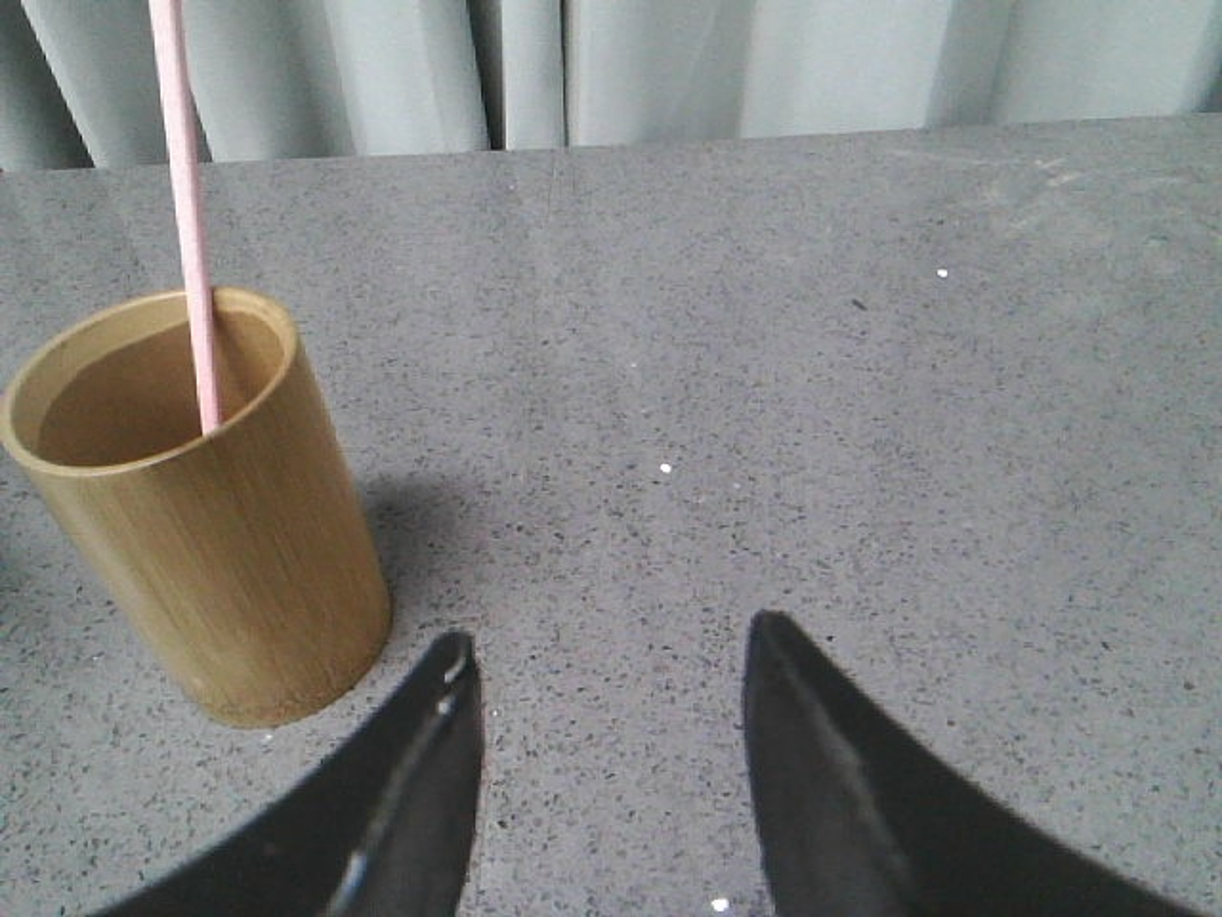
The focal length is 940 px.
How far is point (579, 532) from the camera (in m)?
0.383
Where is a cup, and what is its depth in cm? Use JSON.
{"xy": [226, 539], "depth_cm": 26.0}
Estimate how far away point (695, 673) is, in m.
0.332
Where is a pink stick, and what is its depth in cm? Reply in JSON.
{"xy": [172, 65], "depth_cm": 26.9}
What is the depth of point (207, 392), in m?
0.294
